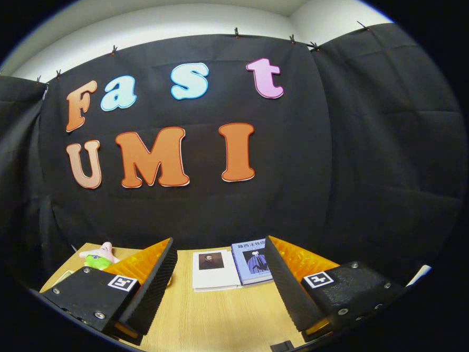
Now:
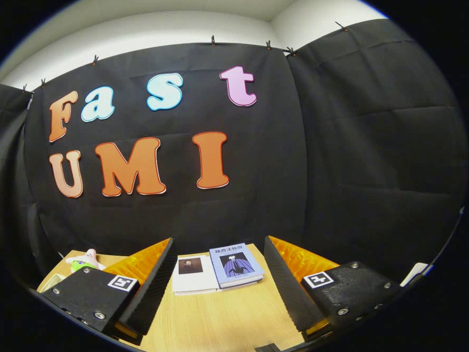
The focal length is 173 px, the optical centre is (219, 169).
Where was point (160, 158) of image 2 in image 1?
[184, 149]
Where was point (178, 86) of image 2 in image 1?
[204, 76]
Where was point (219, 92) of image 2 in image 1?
[245, 83]
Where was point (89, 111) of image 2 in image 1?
[110, 100]
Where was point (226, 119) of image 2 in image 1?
[253, 110]
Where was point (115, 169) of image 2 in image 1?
[136, 159]
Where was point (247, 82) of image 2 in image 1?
[273, 75]
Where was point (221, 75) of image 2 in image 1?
[248, 66]
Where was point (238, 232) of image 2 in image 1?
[263, 227]
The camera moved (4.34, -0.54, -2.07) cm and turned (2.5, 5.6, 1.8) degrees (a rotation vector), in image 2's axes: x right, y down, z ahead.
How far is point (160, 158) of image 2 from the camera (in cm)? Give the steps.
Same point in image 1: (184, 149)
Lens distortion: small
Without the rotation = (184, 149) rotated by (-2.5, -5.6, -1.8) degrees = (166, 158)
Shift in x = 166 − 160 = 6 px, too small to triangulate
Depth by eye ≈ 77.0 cm
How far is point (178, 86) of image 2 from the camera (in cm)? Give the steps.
Same point in image 1: (204, 76)
Lens distortion: too large to triangulate
Depth by eye ≈ 75.2 cm
